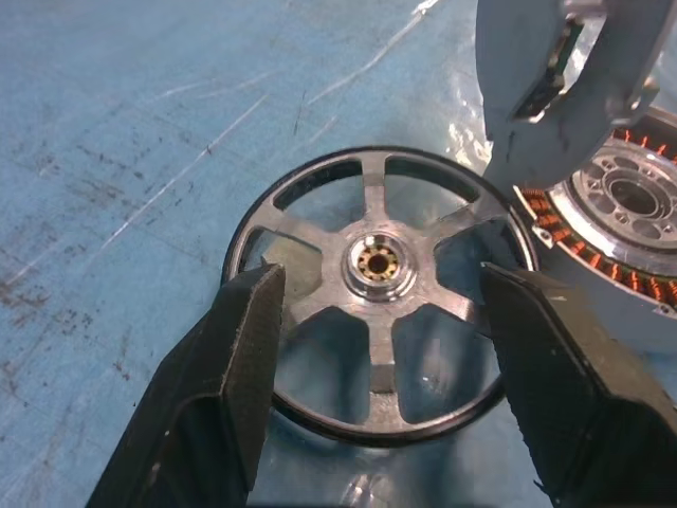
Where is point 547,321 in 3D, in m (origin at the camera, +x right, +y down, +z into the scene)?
(0.036, 0.012, 0.072)

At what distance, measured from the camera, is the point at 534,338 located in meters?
0.077

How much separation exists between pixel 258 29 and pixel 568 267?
0.609ft

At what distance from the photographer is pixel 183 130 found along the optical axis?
0.545 ft

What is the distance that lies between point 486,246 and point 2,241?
155mm

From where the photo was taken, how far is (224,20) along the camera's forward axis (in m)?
0.213

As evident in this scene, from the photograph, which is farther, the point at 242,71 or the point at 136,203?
the point at 242,71

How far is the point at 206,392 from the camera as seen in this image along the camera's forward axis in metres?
0.062

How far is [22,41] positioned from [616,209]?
0.250 metres

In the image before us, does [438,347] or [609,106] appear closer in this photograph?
[609,106]

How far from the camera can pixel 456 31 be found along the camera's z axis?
0.777ft

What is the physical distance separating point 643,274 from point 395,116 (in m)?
0.114

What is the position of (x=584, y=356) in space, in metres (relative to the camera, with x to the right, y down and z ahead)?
(0.038, 0.016, 0.064)

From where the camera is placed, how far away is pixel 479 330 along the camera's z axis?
110 millimetres

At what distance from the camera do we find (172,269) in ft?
0.433

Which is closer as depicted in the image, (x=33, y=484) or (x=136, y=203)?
(x=33, y=484)

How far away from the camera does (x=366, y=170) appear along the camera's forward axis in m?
0.131

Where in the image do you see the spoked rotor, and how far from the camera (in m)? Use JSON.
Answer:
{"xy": [371, 323], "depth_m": 0.112}
